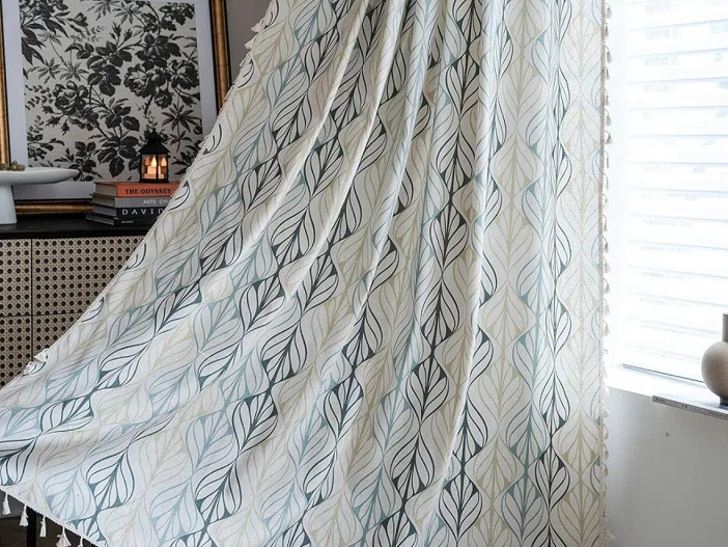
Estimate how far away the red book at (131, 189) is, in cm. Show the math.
Endpoints: (94, 189), (175, 190)
Real size ≈ 26.2 cm
Size in the image = √((175 − 94)² + (190 − 189)²) = 81 px
Focal length ≈ 1040 px
Distance = focal length × real size ÷ size in the image = 1040 × 26.2 ÷ 81 = 336.4 cm
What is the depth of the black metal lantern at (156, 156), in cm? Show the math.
Endpoints: (153, 130), (153, 182)
Real size ≈ 17.4 cm
Size in the image = 182 − 130 = 52 px
Distance = focal length × real size ÷ size in the image = 1040 × 17.4 ÷ 52 = 348.0 cm
